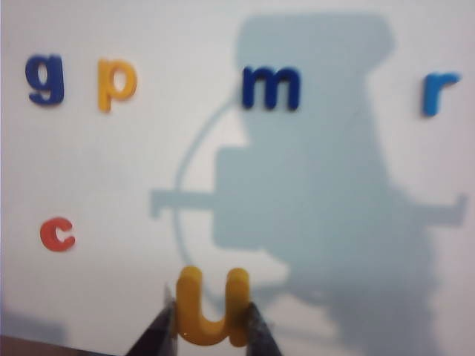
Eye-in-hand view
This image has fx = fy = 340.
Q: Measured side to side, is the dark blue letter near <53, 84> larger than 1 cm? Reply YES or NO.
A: YES.
